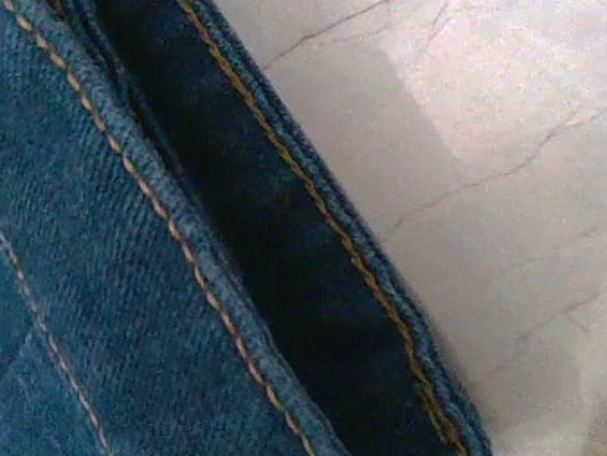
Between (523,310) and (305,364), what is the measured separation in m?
0.04

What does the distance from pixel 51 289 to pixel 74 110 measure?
27 mm

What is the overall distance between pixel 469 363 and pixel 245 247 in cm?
3.9

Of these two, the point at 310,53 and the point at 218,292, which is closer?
the point at 218,292

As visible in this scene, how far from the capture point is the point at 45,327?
10.2 cm

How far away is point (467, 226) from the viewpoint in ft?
0.33

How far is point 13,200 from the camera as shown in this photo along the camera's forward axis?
0.332 ft

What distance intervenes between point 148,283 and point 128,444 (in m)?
0.03

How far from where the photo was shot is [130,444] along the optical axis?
0.10 m

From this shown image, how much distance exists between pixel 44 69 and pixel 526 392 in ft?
0.26

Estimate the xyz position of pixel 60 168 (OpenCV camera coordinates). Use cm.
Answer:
(-3.3, -0.8, 9.3)

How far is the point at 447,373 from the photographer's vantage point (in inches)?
4.09

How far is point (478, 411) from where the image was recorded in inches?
4.07

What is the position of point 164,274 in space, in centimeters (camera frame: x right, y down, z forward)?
(-1.8, 0.6, 8.9)

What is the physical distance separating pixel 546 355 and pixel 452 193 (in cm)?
2.5

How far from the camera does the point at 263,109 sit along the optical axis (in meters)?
0.11

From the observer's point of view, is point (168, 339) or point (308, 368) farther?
point (308, 368)

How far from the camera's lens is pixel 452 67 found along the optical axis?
96mm

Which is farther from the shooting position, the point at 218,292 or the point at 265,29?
the point at 265,29

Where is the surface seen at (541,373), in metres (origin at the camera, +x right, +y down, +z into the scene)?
(0.032, 0.020, 0.100)

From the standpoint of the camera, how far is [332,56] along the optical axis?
0.10 m
